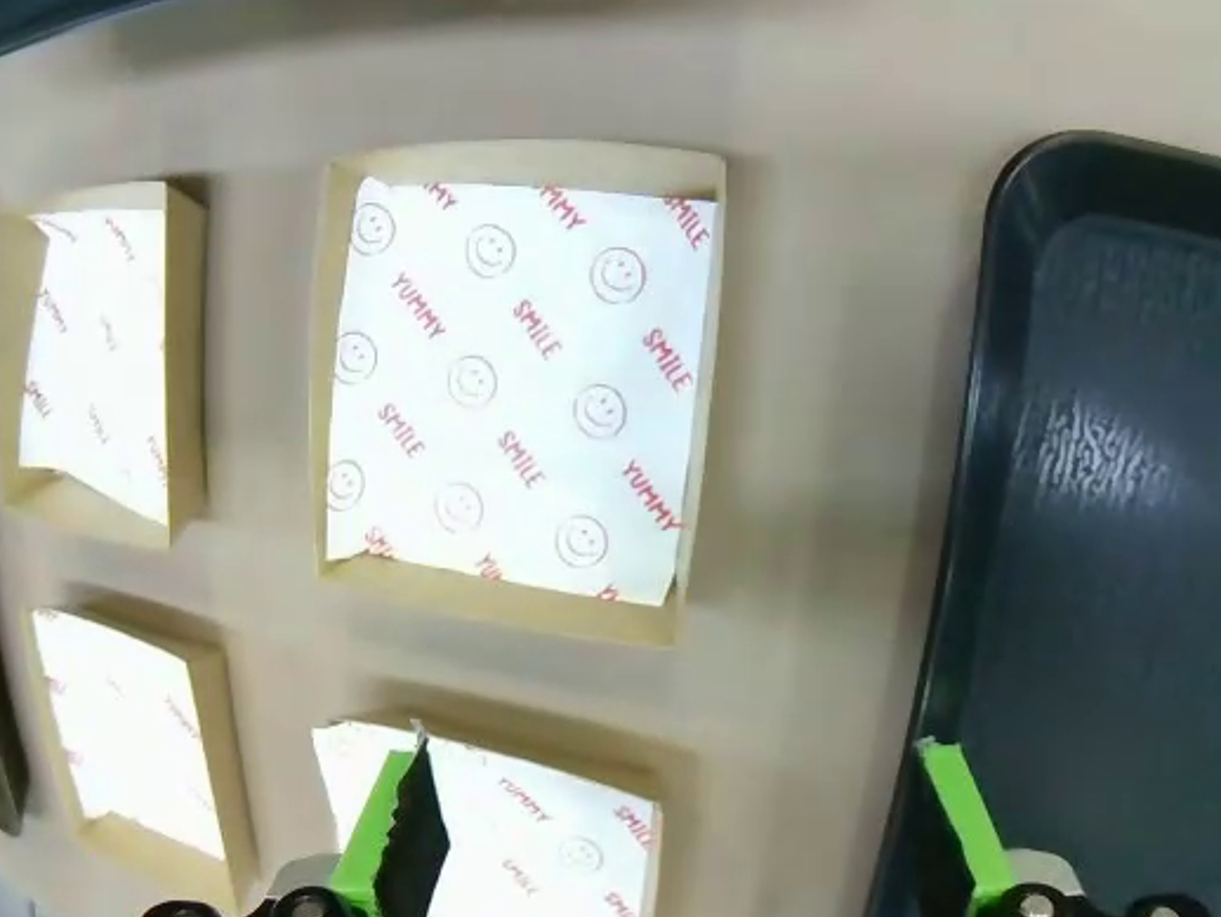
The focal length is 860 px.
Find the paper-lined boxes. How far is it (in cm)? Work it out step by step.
Position in the image: (524, 380)
Edges: (493, 618), (527, 141)
Size in the image = sqrt((527 - 493)^2 + (618 - 141)^2) = 478 px
Actual size ≈ 15.7 cm
Depth = focal length * actual size / size in the image = 860 * 15.7 / 478 = 28.2 cm
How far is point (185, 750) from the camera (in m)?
0.353
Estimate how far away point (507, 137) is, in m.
0.254
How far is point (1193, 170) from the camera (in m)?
0.188
